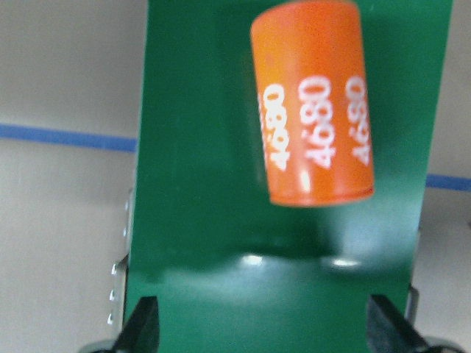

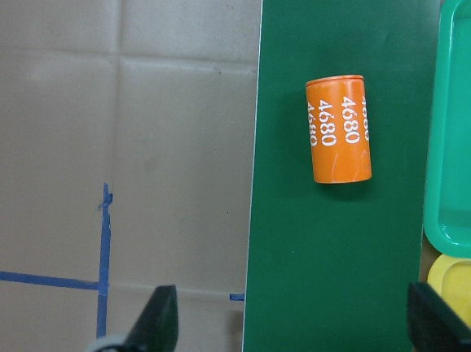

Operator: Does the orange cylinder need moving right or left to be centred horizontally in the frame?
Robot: Left.
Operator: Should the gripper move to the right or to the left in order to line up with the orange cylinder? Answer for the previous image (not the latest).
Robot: Right.
